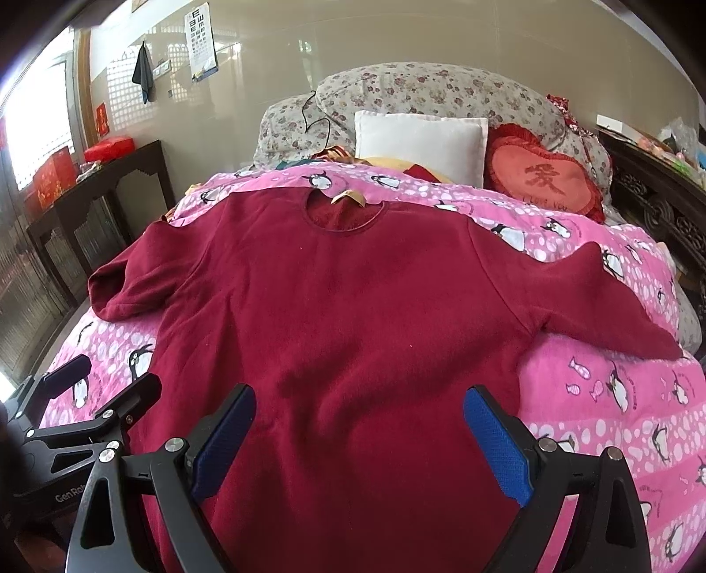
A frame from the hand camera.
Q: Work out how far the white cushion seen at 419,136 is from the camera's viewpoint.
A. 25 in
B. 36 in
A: A
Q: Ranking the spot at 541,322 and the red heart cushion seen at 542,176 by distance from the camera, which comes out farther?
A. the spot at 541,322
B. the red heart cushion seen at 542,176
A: B
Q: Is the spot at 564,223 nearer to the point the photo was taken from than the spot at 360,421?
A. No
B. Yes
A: A
